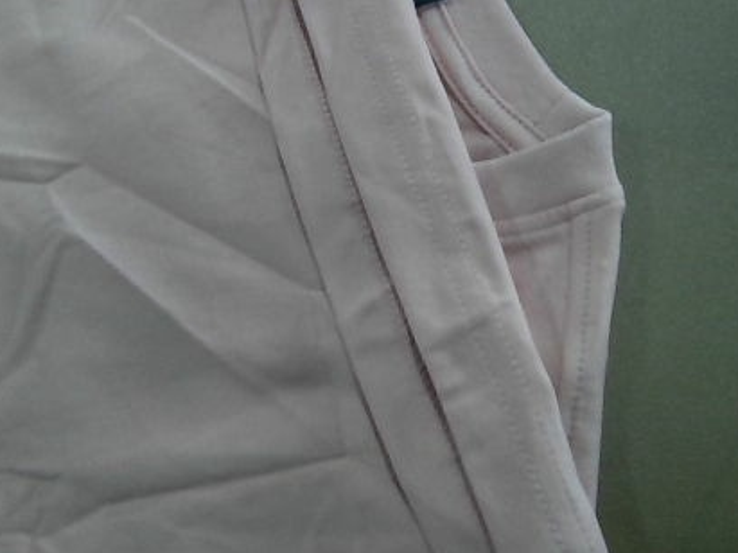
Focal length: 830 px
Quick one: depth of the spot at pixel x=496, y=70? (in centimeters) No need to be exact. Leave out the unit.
21

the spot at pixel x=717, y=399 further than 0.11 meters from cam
Yes.

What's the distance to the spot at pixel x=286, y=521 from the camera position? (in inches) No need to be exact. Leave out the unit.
8

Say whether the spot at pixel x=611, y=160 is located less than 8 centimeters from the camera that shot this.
No.

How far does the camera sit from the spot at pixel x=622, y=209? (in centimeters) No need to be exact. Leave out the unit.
20

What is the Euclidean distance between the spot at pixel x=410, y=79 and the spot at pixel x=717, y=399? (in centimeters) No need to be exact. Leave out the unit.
11

